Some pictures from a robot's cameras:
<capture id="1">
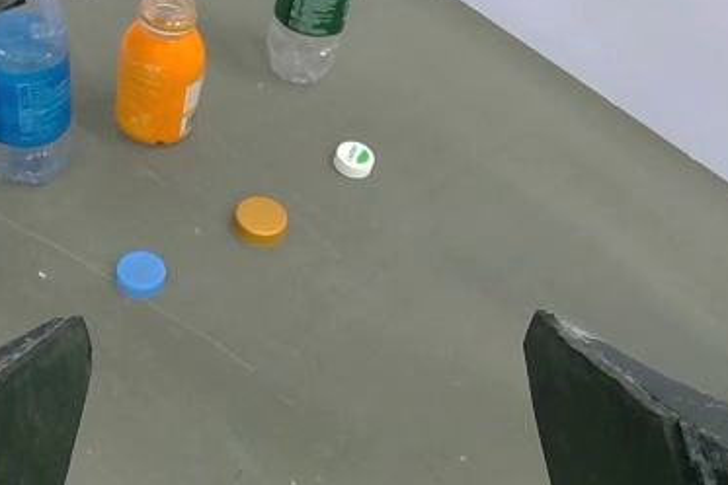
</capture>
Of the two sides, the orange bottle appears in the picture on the left.
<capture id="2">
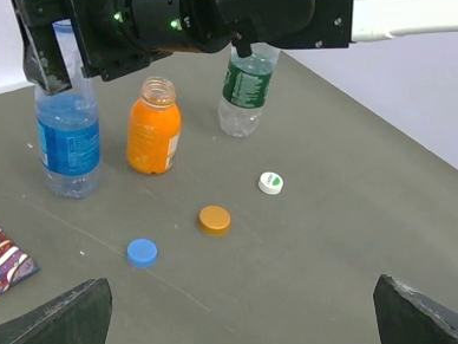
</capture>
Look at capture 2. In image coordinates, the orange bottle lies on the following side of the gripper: left.
